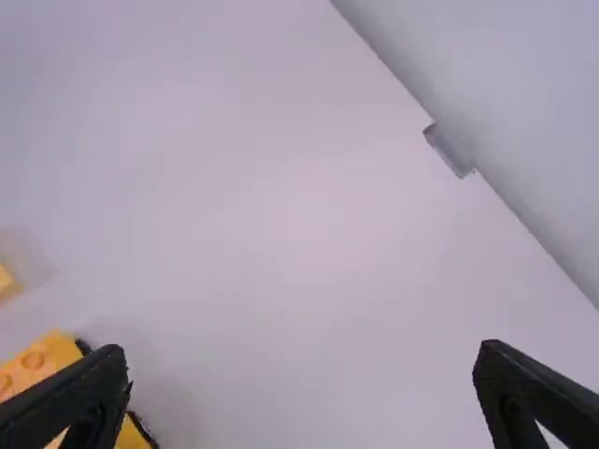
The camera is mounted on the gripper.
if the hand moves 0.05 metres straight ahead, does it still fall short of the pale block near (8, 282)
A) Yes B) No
A
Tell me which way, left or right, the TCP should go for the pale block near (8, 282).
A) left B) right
A
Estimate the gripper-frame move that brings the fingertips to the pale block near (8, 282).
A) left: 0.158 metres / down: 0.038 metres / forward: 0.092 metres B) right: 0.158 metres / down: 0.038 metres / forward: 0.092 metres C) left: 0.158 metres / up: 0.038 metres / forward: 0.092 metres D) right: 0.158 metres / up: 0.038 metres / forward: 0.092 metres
A
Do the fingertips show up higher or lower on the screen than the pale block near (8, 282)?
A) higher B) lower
B
